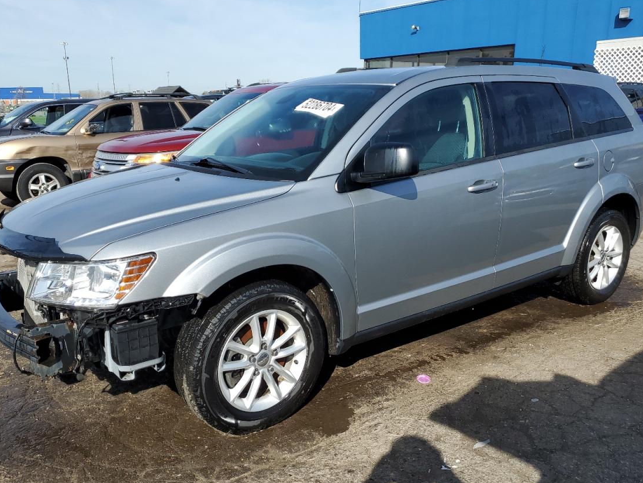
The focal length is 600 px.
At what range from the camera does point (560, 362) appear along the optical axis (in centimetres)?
405

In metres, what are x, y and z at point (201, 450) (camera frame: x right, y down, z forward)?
(-0.61, 1.07, 3.06)

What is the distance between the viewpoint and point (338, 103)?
3750 millimetres

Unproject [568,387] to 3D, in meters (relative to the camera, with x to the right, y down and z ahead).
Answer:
(1.51, 0.89, 3.70)

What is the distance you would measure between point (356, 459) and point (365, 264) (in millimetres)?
1042

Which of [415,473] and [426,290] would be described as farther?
[426,290]

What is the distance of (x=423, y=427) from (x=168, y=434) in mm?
1372

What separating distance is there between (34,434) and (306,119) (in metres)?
2.39

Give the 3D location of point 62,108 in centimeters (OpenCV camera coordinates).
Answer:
(-511, -263, 1191)

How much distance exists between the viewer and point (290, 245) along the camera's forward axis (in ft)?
10.0

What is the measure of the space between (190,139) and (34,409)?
489 centimetres

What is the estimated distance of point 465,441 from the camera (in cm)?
311

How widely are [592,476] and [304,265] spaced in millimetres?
1694

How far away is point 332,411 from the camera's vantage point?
343 cm

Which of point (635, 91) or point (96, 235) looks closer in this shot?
point (96, 235)

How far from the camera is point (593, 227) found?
4780 millimetres

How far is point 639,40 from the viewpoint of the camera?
16.2 meters

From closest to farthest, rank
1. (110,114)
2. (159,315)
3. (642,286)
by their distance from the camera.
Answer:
(159,315) → (642,286) → (110,114)

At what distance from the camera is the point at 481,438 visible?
10.3ft

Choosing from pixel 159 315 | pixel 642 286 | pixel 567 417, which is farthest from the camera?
pixel 642 286

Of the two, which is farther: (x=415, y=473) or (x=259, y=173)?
(x=259, y=173)

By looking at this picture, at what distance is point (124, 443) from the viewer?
3114mm

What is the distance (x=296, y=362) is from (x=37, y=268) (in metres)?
1.40
